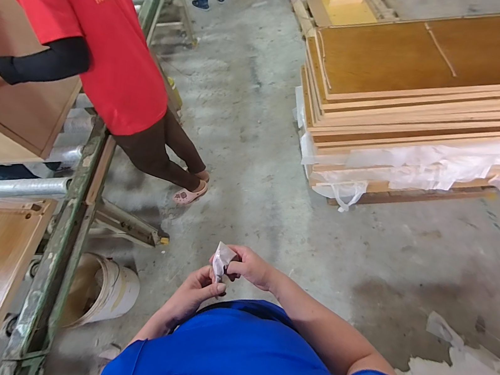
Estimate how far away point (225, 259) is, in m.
0.432
